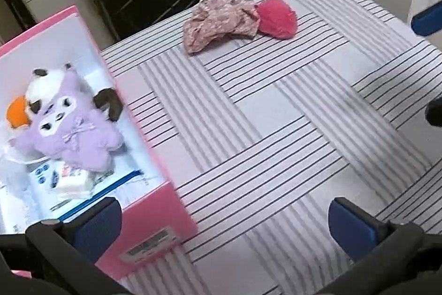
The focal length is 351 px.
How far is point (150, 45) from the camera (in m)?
0.475
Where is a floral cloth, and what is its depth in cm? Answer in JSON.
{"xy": [218, 20], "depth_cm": 41.0}
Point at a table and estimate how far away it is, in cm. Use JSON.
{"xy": [265, 112], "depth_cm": 37.9}
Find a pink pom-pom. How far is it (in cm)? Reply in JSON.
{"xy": [278, 18], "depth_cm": 42.3}
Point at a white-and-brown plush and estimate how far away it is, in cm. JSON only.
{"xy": [49, 86], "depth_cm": 36.1}
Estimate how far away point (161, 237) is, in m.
0.271
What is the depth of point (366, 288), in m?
0.062
